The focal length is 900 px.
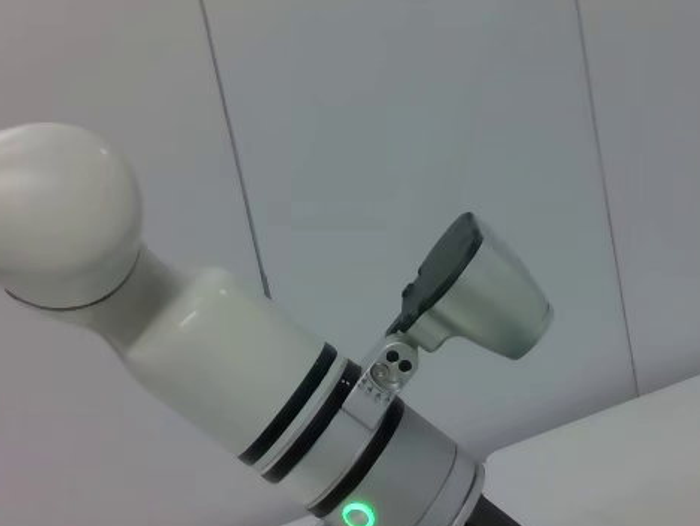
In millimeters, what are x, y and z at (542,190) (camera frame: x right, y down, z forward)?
(191, -72, 891)

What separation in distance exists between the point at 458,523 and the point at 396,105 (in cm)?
50.9

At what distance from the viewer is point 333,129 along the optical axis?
0.812m

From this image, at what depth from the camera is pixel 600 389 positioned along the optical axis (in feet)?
3.081

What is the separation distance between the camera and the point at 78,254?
1.131ft

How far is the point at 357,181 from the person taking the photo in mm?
825

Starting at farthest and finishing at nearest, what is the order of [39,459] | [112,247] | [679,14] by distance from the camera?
[679,14] → [39,459] → [112,247]

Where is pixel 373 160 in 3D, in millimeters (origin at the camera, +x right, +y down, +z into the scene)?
(22, -94, 828)

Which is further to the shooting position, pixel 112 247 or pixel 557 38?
pixel 557 38

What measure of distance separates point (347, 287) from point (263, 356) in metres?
0.452

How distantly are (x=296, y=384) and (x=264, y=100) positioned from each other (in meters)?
0.454

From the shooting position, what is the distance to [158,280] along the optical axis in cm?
38.6

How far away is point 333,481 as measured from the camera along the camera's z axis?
38.4 centimetres

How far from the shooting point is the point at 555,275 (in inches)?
35.66

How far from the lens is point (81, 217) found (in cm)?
34.2

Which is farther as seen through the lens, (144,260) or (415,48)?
(415,48)

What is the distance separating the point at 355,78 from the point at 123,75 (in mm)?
200
